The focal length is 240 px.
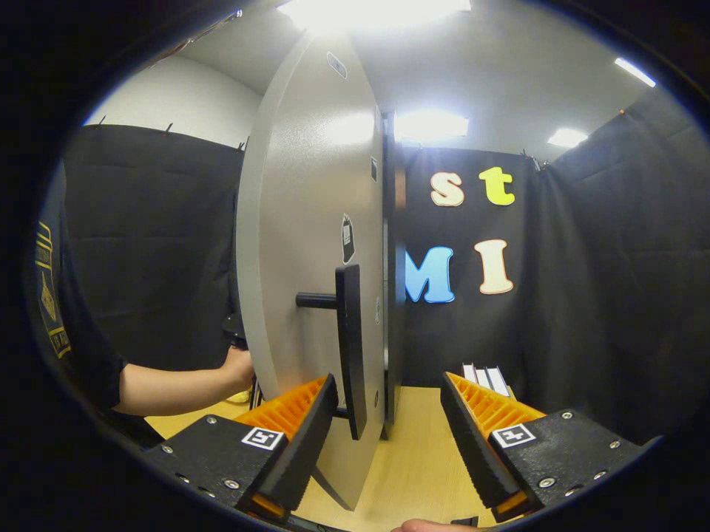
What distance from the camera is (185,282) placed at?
670mm

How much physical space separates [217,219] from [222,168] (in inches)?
9.69

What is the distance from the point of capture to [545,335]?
622 millimetres

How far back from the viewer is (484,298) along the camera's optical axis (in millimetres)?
814

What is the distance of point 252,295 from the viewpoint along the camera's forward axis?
0.10 m

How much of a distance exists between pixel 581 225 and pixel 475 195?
1.596ft

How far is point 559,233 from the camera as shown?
25.68 inches

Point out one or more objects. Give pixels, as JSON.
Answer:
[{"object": "pale wooden table", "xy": [416, 458]}, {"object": "cabinet door", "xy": [308, 244]}]

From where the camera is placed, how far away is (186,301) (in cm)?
66.5

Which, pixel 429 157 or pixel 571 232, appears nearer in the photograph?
pixel 571 232

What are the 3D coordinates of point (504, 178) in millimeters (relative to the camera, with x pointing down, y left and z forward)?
(-471, -668, 867)

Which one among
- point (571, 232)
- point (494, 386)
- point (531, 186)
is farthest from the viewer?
point (531, 186)

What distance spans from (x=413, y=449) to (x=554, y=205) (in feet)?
3.53

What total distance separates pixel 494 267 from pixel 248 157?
94.3 cm

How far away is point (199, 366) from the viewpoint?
2.143ft

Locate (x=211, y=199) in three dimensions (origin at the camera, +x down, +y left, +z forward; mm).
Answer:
(-275, 536, 724)

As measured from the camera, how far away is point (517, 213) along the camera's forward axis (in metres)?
0.83

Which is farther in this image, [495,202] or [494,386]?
[495,202]
